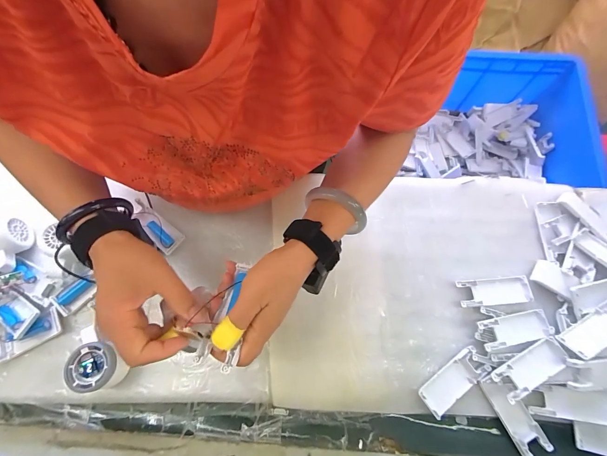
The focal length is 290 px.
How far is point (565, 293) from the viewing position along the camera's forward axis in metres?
0.428

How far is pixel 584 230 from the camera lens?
45.6 cm

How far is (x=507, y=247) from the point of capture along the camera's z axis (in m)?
0.474

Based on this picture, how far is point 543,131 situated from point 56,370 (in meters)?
1.096

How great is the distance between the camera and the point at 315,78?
0.628 feet

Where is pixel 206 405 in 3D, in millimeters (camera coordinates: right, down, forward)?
(-135, 246, 404)

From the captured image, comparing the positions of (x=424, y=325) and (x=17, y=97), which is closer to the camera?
(x=17, y=97)

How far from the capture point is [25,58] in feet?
0.606

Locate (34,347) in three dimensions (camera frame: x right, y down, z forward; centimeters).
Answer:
(-38.4, 17.0, 41.7)

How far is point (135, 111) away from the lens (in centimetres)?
21.6

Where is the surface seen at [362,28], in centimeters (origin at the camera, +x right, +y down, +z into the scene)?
(3.3, -11.2, 16.4)

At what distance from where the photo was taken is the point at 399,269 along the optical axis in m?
0.456

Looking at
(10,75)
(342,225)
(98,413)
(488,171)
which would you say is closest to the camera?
(10,75)

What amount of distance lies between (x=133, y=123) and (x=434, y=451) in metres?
0.515

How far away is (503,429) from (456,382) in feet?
0.272

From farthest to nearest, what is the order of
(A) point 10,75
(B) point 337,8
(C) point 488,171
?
(C) point 488,171
(A) point 10,75
(B) point 337,8

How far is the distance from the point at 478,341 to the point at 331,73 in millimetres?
427

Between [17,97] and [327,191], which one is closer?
[17,97]

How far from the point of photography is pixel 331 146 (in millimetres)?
241

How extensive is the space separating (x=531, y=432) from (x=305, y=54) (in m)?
0.534

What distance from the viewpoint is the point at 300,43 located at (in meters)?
0.176

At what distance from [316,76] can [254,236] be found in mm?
329
